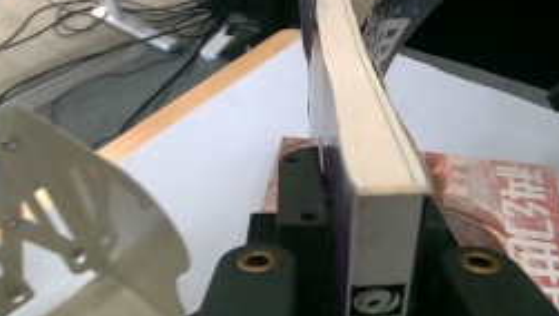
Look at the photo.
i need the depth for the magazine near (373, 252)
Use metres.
0.063 m
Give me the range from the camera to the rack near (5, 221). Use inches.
12.7 in
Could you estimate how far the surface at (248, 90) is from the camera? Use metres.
0.592 m
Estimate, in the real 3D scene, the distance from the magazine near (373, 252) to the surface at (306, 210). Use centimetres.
2.3 cm
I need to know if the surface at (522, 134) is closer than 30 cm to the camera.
no
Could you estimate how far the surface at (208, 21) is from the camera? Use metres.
2.122 m
